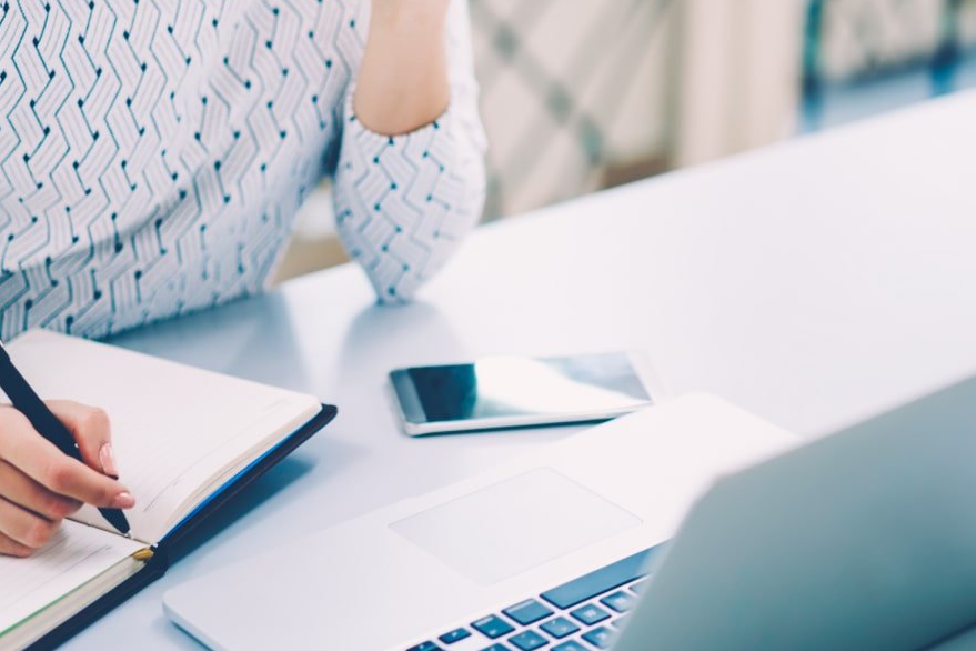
- So how far away from us is the black pen at column 3, row 369 in this picture?
(A) 78.0 cm (B) 145.0 cm
- (A)
- If I'm looking through this camera, how far away is the smartphone at column 519, row 392?
(A) 20.3 cm (B) 9.7 cm (C) 42.5 cm (D) 89.2 cm
- (D)
- Camera-to-pixel column 426, row 473 range?
(A) 57.0 cm (B) 83.0 cm (C) 39.2 cm
- (B)
- nearer the camera? pixel column 500, row 441 or pixel column 690, row 562
(A) pixel column 690, row 562 (B) pixel column 500, row 441
- (A)
